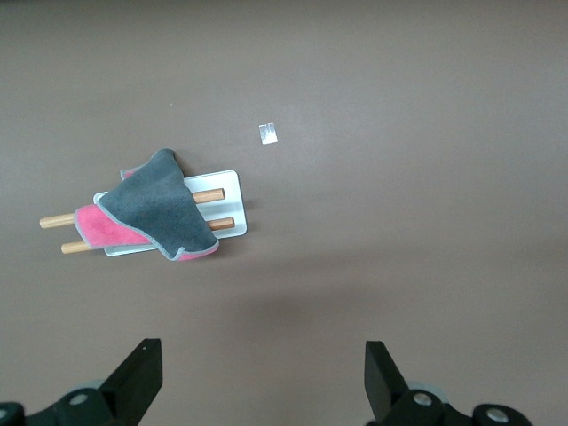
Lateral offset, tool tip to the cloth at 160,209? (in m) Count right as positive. -0.148
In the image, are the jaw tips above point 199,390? yes
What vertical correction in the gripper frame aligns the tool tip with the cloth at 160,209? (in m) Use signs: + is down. -0.049
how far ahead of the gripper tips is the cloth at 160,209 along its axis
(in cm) 27.0
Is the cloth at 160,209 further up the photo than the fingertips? yes
